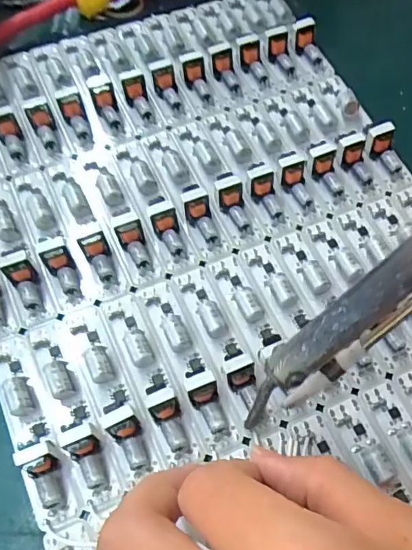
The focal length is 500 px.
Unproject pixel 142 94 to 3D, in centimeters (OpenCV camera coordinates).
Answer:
(-2.8, -8.3, 26.4)

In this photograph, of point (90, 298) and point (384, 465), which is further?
point (90, 298)

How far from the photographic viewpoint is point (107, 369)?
0.18 meters

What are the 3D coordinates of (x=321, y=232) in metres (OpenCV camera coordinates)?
(0.050, -0.017, 0.219)

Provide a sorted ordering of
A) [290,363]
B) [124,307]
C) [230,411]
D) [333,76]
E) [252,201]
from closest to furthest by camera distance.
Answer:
[290,363] → [230,411] → [124,307] → [252,201] → [333,76]

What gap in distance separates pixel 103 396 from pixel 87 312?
0.04 metres

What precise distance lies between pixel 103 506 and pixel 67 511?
0.47 inches

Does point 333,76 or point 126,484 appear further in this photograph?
point 333,76

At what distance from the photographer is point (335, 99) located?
0.26 meters

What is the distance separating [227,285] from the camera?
210 mm

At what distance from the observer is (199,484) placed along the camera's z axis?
0.12 metres

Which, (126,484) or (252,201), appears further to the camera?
(252,201)

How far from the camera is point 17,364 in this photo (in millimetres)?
195

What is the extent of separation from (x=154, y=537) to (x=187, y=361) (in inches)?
3.33

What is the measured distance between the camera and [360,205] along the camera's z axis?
8.95 inches

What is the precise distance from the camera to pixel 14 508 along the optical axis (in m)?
0.17

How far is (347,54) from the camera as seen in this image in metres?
0.29

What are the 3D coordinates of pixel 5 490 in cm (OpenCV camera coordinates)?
(-7.0, 7.5, 17.2)

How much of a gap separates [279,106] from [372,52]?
70mm

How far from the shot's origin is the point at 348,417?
175 millimetres

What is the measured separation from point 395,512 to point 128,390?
105 mm

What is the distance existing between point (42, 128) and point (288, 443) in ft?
0.59

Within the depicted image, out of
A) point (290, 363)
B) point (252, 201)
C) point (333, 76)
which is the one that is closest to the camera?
point (290, 363)
